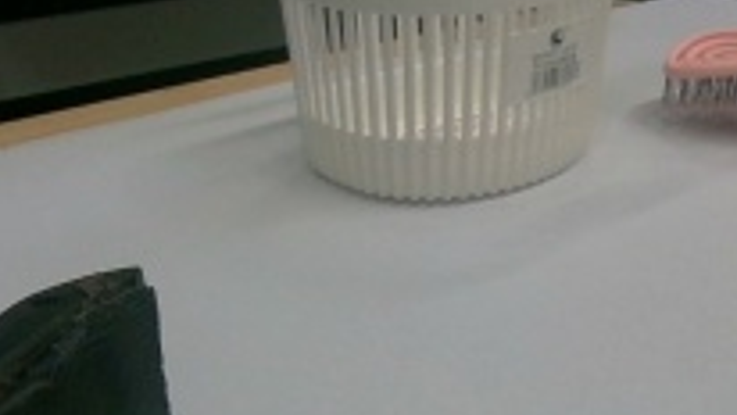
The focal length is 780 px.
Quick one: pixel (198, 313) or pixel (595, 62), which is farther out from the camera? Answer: Pixel (595, 62) lies farther out.
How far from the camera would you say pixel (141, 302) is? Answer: Depth: 0.085 m.
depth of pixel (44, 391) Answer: The depth is 0.070 m.
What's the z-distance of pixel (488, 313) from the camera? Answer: I'd say 0.269 m.
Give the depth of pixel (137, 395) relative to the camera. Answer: About 0.085 m from the camera.
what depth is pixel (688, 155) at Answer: I'd estimate 0.383 m.
